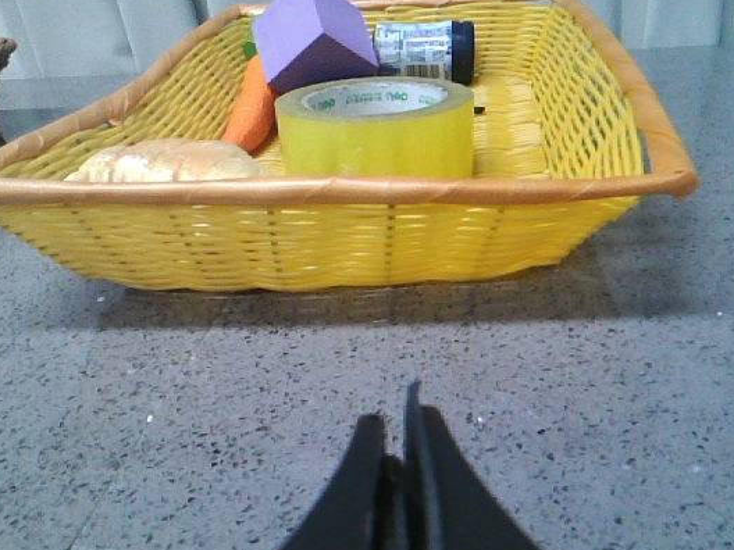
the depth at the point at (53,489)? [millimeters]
220 millimeters

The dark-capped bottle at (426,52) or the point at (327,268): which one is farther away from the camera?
the dark-capped bottle at (426,52)

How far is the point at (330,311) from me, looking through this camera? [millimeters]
298 millimeters

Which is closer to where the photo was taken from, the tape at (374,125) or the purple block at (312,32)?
the tape

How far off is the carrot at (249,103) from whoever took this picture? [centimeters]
47.6 centimeters

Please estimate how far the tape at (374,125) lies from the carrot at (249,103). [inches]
6.6 inches

